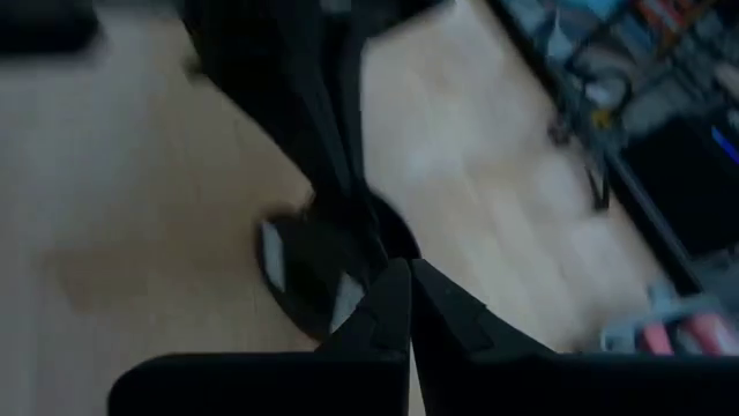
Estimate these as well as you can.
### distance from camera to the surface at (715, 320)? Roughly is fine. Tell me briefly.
The depth is 314 mm.

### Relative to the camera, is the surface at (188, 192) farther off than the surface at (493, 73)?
No.

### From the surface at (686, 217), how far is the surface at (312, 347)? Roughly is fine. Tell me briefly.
Estimated: 2000 mm.

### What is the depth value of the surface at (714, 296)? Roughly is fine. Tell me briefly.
It's about 347 mm away.

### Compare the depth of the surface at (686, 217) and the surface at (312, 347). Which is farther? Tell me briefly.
The surface at (686, 217), it's more distant.

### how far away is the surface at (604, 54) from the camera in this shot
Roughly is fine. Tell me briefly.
Looks like 2855 mm.

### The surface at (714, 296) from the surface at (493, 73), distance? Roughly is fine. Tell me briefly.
Around 304 mm.

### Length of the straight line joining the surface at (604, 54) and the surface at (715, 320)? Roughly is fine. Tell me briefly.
Somewhere around 3206 mm.

